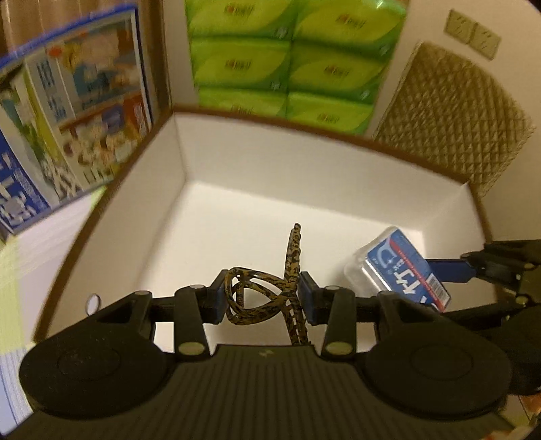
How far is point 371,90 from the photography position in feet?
1.01

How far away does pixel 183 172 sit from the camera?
30.2cm

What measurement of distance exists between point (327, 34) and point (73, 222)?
1.340ft

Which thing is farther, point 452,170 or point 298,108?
point 298,108

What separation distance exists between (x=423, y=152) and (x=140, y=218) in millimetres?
787

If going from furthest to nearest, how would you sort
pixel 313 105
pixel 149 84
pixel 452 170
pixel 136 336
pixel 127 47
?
pixel 313 105, pixel 149 84, pixel 452 170, pixel 127 47, pixel 136 336

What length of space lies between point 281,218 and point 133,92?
0.776ft

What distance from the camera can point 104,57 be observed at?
0.605 ft

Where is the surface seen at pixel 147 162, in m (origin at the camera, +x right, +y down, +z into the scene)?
(-0.110, -0.049, 0.213)

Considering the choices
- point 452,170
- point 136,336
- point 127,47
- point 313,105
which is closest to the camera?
point 136,336

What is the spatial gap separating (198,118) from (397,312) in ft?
0.80

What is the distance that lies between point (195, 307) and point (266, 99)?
1.057 ft

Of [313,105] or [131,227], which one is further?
[313,105]

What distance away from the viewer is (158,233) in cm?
26.8

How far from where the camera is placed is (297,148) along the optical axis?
248mm

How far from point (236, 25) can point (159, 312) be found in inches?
11.96

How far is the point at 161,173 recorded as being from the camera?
0.811ft

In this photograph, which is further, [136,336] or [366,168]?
[366,168]

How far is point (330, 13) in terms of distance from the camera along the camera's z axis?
21.5cm

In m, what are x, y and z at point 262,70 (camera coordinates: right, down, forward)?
(-0.004, -0.191, 0.295)

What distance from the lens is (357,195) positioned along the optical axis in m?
0.28

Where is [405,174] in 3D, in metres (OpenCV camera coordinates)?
(0.152, -0.044, 0.239)

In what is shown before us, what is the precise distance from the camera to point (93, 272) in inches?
6.17
